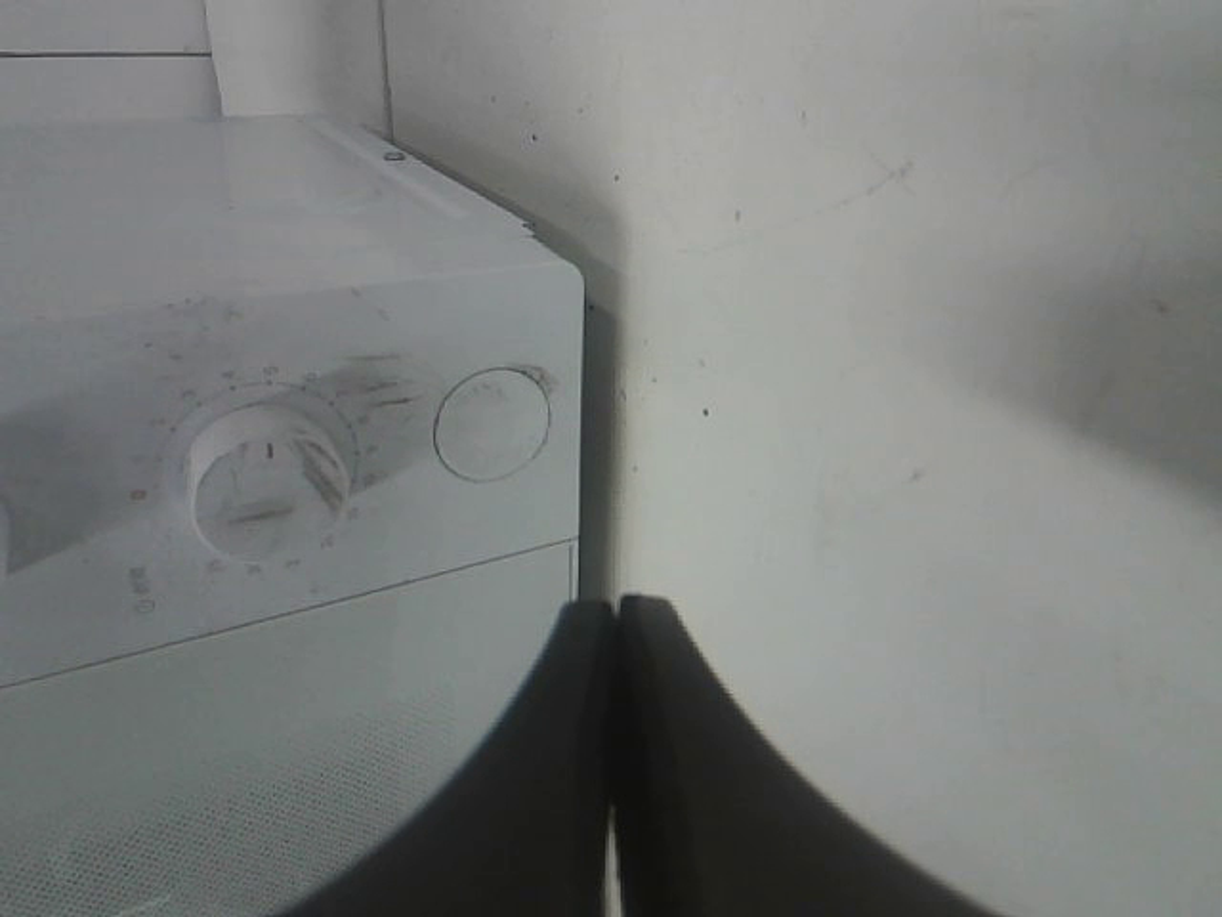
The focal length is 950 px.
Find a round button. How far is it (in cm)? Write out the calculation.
Location: (493, 419)
Endpoints: (436, 425), (548, 425)
Apparent size = 548 − 436 = 112 px
Actual size ≈ 3.4 cm
Depth = focal length × actual size ÷ apparent size = 950 × 3.4 ÷ 112 = 28.8 cm
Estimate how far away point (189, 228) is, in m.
0.277
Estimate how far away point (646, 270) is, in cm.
27.0
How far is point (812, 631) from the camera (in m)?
0.224
